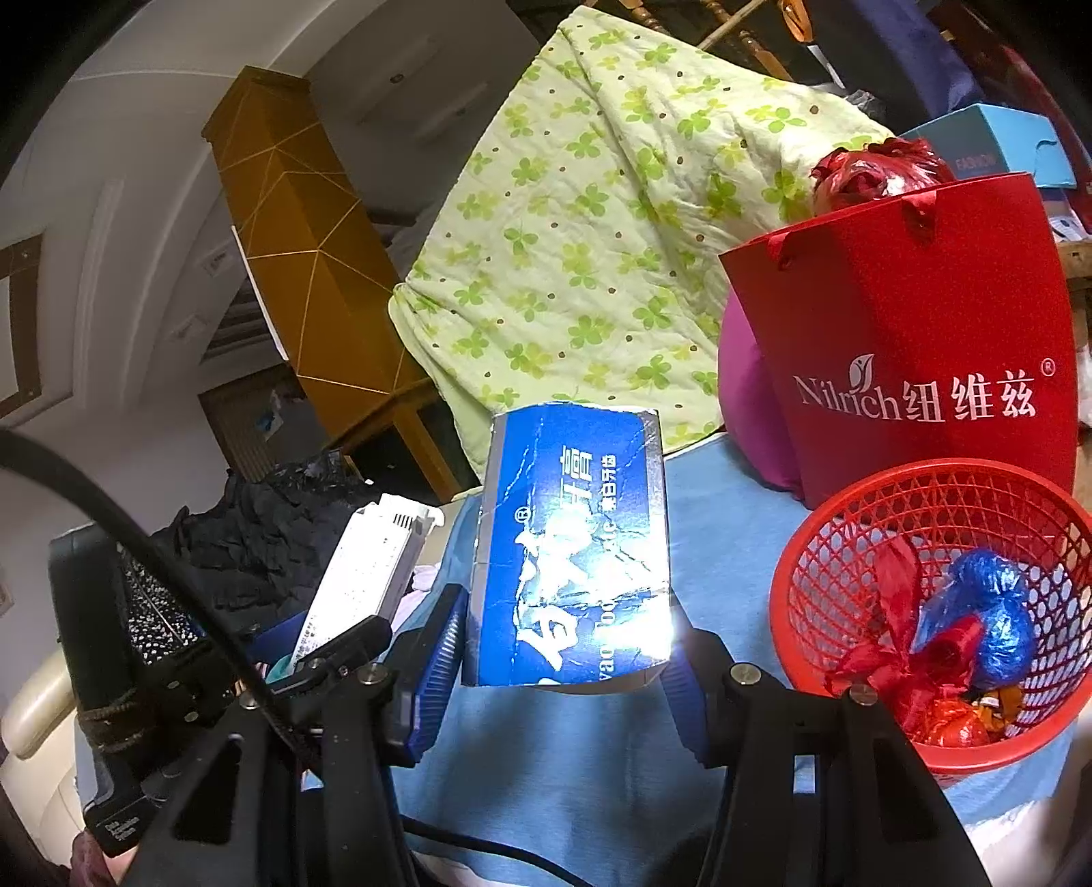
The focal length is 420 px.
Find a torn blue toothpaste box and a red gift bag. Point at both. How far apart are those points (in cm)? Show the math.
Torn blue toothpaste box: pixel (570, 580), depth: about 10.6 cm
Red gift bag: pixel (873, 294), depth: about 20.8 cm
Gap across the image: about 27.1 cm
Depth gap = 20.8 - 10.6 = 10.2 cm
Distance = sqrt(gap across the image^2 + depth gap^2) = sqrt(27.1^2 + 10.2^2) = 29.0 cm
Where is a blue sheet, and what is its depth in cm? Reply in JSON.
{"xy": [593, 783], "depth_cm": 28.0}
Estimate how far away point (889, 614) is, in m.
0.223
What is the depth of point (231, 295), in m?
2.555
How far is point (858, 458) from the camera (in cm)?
32.4
